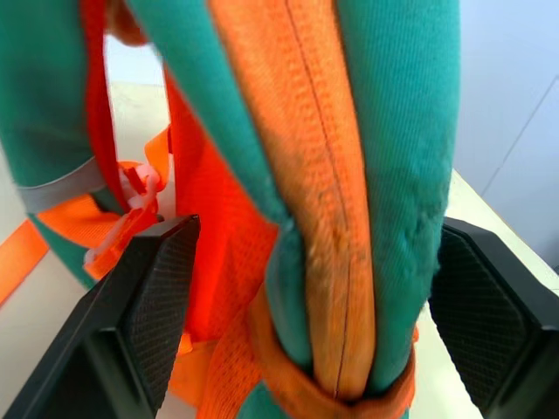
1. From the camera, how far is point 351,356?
Approximately 0.067 metres.
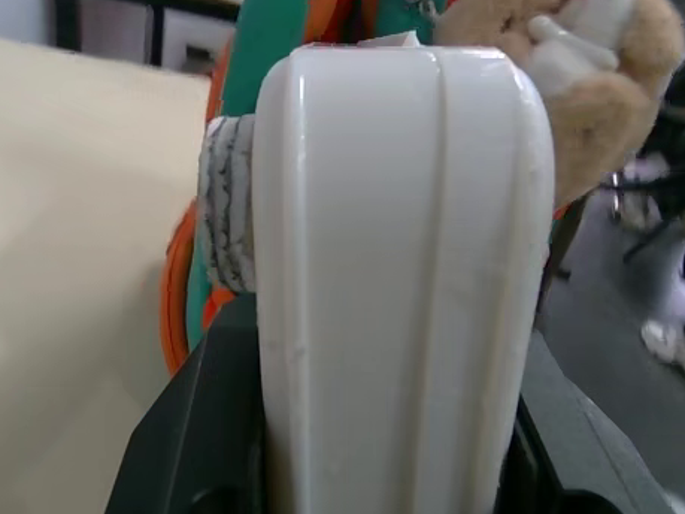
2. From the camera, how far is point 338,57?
Approximately 0.062 metres.
